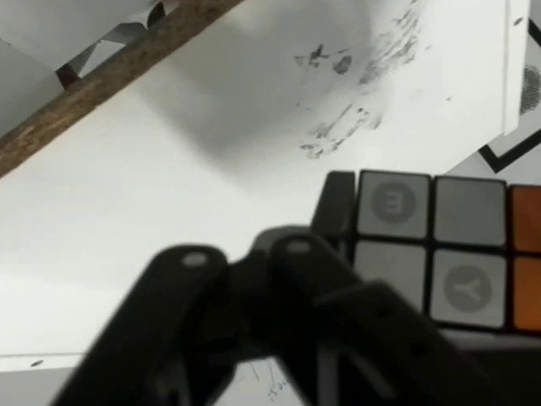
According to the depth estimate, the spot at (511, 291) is 138mm from the camera.
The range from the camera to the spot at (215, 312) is 113mm.
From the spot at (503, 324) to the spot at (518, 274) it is 14mm.
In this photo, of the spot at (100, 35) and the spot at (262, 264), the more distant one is the spot at (100, 35).
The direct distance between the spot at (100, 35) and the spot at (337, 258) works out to 514mm.
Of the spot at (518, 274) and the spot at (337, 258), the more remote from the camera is the spot at (518, 274).
